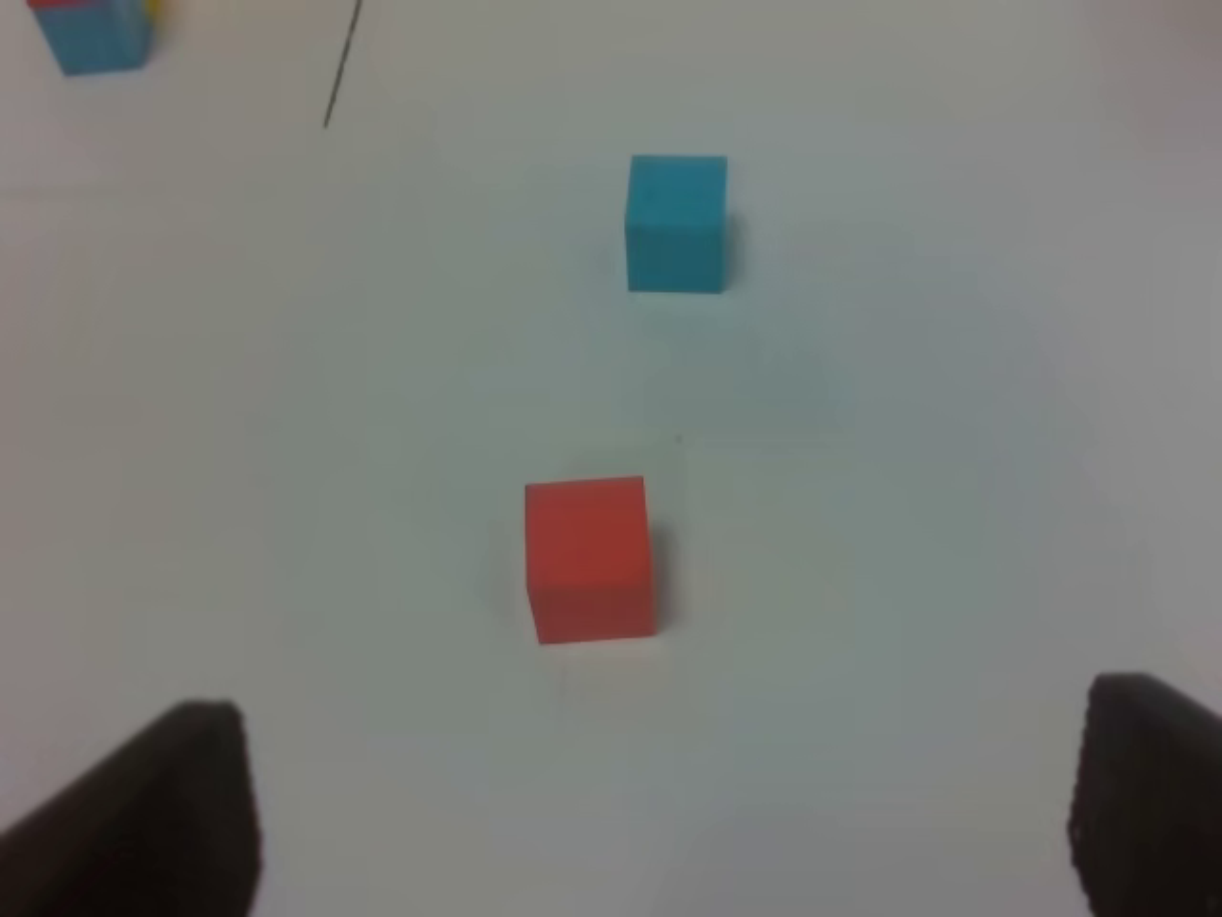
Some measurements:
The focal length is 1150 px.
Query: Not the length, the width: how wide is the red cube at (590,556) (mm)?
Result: 40mm
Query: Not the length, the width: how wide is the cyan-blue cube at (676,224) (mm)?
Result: 41mm
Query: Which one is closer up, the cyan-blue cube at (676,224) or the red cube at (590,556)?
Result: The red cube
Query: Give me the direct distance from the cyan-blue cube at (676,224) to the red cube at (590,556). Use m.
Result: 0.159m
